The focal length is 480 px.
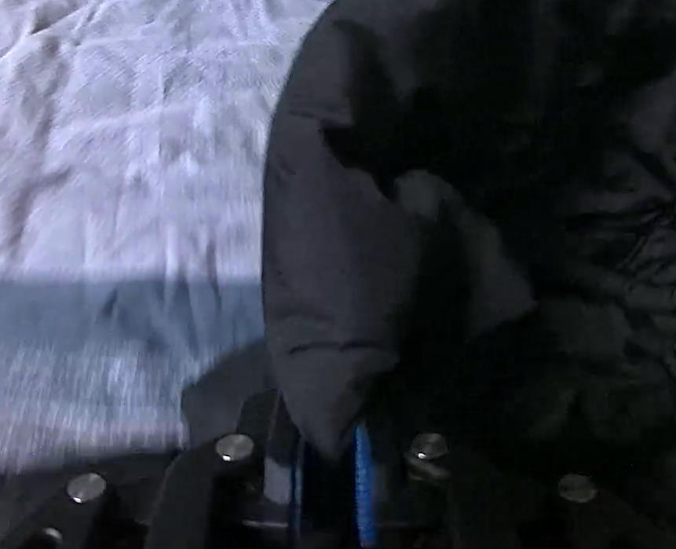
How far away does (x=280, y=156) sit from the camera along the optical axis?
11.2cm

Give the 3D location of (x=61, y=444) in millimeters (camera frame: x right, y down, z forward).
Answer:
(-117, 76, 173)

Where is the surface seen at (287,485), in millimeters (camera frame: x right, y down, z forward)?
(-8, 34, 72)

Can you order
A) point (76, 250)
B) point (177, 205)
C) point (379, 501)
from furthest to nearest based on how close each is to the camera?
point (177, 205) → point (76, 250) → point (379, 501)

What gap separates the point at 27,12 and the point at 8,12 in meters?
0.016

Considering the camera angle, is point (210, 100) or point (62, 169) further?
point (210, 100)

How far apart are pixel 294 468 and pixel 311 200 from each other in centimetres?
5.8

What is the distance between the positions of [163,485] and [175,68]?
29.4 centimetres

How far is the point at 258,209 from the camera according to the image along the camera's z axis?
269 mm

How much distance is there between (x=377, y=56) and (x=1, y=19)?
1.022 feet

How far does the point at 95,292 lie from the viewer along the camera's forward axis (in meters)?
0.208

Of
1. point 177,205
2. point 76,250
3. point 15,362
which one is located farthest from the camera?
point 177,205

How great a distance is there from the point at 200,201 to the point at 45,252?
9.0cm

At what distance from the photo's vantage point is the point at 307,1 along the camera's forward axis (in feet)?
1.302

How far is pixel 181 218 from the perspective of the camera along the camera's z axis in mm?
246

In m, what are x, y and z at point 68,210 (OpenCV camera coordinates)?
(-0.137, -0.030, 0.217)

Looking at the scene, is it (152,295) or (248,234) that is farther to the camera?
(248,234)

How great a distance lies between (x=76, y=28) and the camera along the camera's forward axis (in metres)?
0.270

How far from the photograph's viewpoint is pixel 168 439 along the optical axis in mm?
199

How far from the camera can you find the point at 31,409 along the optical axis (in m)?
0.173

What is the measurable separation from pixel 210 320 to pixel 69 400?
80 mm

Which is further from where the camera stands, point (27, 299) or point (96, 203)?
point (96, 203)

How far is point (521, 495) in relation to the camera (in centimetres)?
6.7
